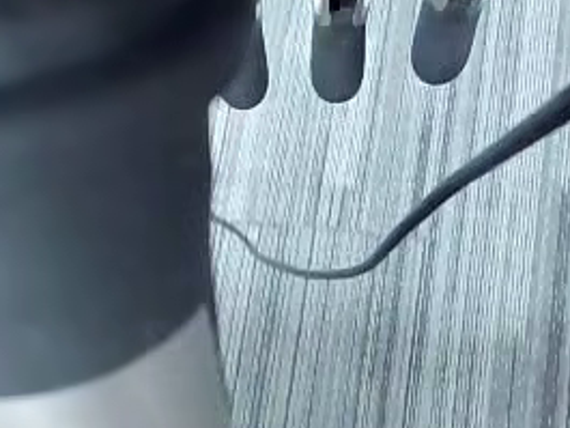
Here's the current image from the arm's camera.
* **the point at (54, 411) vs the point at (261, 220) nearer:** The point at (54, 411)
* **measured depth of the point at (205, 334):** 3.0 inches
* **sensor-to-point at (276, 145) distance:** 27.2 inches
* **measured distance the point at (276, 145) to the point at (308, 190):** 2.5 inches
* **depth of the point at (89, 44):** 1.8 inches
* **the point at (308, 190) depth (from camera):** 26.2 inches
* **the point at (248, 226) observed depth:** 26.8 inches
